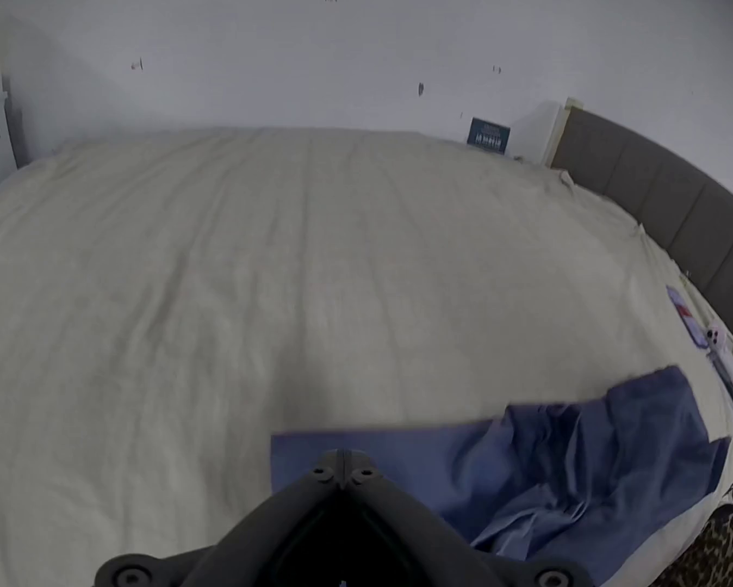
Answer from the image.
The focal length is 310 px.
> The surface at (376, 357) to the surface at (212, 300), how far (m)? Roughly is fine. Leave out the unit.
0.15
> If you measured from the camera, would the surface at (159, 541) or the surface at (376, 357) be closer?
surface at (159, 541)
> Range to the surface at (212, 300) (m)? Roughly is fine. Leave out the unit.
0.25
